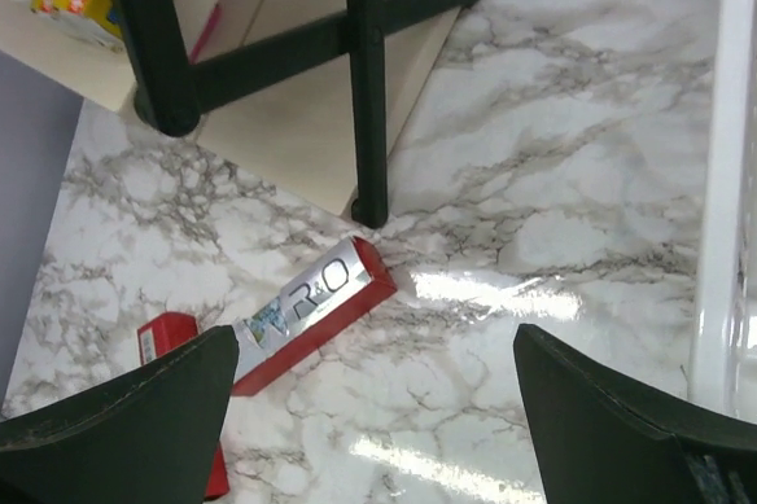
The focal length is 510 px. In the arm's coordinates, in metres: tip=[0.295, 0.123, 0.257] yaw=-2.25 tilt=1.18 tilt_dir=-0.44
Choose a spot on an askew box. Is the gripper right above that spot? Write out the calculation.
Askew box: pixel (348, 283)
Where the gripper would land: (560, 368)
Offset right in the image ~ -0.150 m
Offset up in the image ~ 0.071 m
Image right, in the arm's axes = (cos(yaw), sin(yaw)) = (cos(-2.25), sin(-2.25)) = (-0.628, -0.778)
Image up, in the arm's axes = (-sin(yaw), cos(yaw)) = (0.778, -0.628)
Move = offset right * image right + offset up * image up = -0.150 * (-0.628, -0.778) + 0.071 * (0.778, -0.628) = (0.149, 0.072) m
Goal = tip + move = (0.295, 0.123) + (0.149, 0.072) = (0.444, 0.195) m
Length of the move = sqrt(0.149**2 + 0.072**2) = 0.165 m
Lined up (within 0.02 m)? 0.165 >= 0.02, so no
